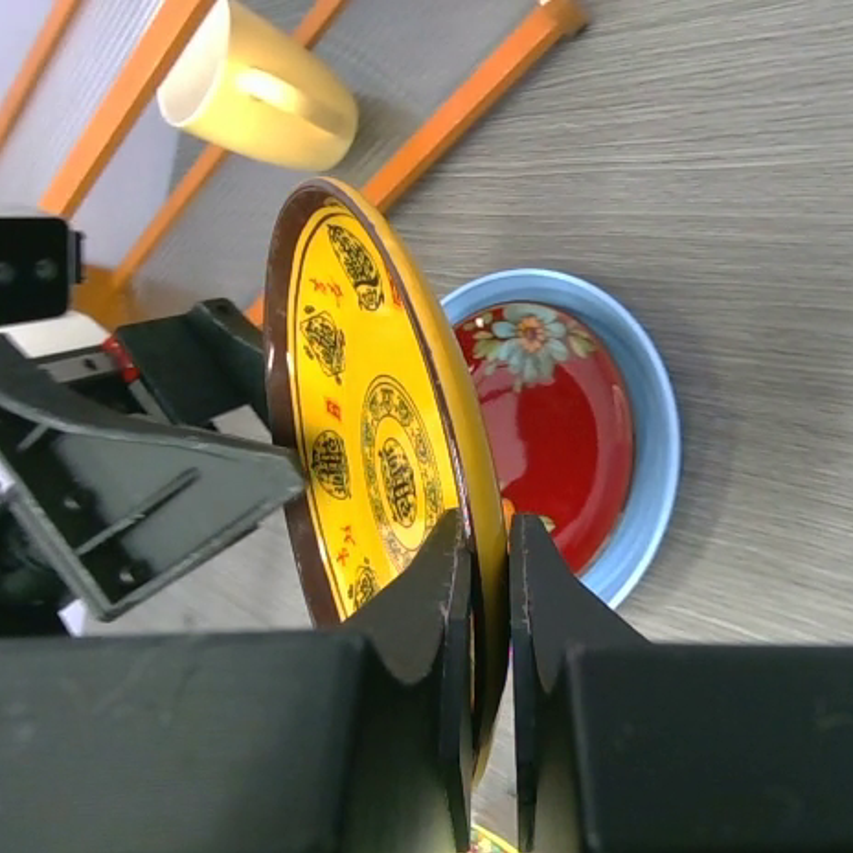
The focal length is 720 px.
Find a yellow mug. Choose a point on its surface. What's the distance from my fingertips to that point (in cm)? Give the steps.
Where the fingertips would meet: at (496, 527), depth ≈ 14.9 cm
Yellow mug: at (269, 83), depth ≈ 38.4 cm
Ahead = object depth - fingertip depth = 38.4 - 14.9 = 23.5 cm
Right of the fingertips ≈ -12.7 cm
Down from the fingertips ≈ -21.0 cm
Distance = √(ahead² + right² + down²) = √(23.5² + (-12.7)² + (-21.0)²) = 34.0 cm
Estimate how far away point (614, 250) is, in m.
0.370
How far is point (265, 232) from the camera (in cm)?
54.7
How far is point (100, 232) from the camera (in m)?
0.653
